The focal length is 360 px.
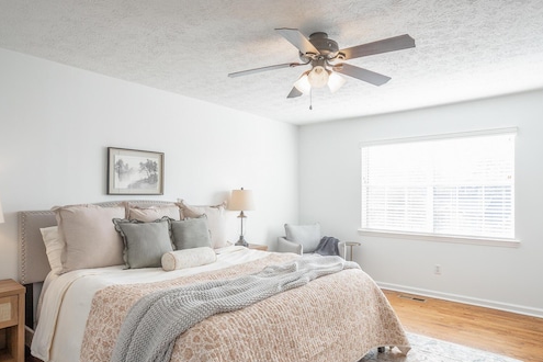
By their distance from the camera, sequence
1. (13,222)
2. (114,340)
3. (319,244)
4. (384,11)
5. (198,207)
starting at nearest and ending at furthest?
(114,340) → (384,11) → (13,222) → (198,207) → (319,244)

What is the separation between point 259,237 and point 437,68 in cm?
307

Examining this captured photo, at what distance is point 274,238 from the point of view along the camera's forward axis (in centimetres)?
537

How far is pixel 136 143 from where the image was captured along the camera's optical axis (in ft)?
12.0

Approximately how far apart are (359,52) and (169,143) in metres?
2.42

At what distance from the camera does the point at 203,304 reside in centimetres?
178

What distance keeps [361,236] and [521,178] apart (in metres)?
2.05

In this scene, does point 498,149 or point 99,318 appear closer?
point 99,318

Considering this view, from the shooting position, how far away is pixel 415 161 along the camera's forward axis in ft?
15.9

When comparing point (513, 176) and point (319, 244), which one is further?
point (319, 244)

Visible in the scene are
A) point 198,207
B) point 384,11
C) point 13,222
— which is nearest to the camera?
point 384,11

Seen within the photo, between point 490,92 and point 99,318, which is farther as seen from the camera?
point 490,92

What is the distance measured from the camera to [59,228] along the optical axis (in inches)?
106

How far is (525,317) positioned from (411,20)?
3.47m

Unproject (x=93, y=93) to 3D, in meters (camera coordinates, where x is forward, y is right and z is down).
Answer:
(3.33, -1.67, -0.82)

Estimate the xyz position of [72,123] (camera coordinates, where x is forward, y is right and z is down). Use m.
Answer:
(3.18, -1.79, -0.52)

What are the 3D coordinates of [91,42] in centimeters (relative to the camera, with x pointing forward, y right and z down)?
(268, -135, -104)

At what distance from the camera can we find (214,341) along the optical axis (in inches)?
63.5

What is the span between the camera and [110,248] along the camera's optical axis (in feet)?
9.19

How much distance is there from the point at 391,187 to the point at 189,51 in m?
3.39

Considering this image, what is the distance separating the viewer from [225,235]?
3.94 metres

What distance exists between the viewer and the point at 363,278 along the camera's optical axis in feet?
9.31

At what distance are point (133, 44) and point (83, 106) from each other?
3.09ft
